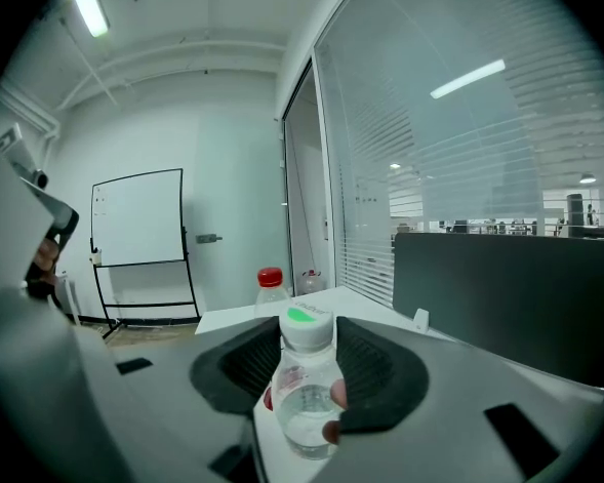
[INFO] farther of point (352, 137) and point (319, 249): point (319, 249)
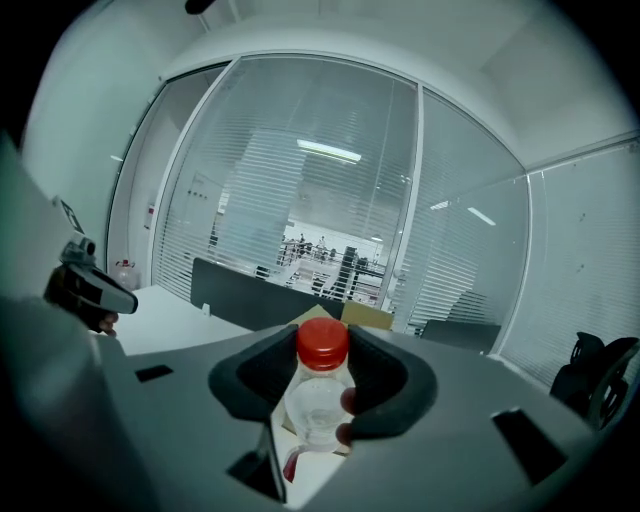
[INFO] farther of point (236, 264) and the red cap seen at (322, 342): point (236, 264)
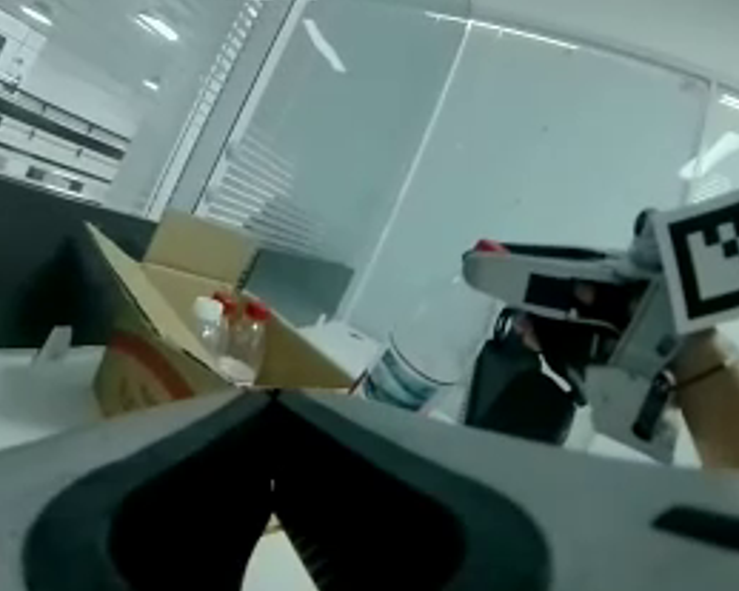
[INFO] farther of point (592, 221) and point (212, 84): point (592, 221)
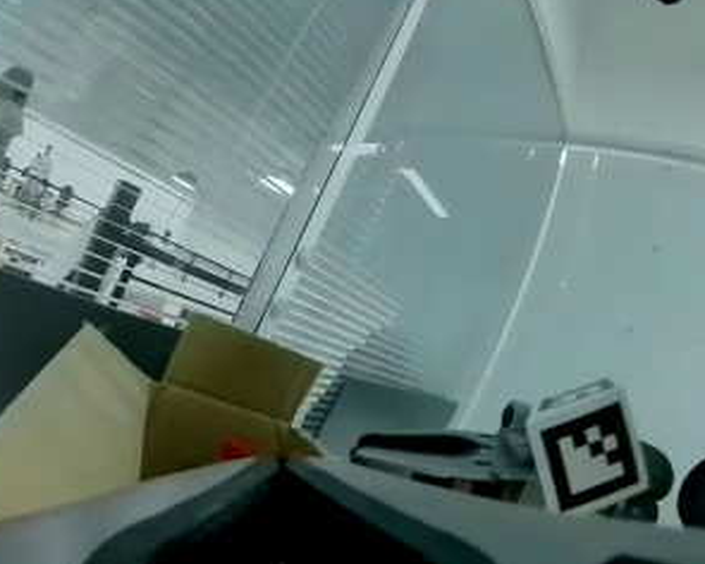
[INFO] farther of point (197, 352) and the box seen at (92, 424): point (197, 352)
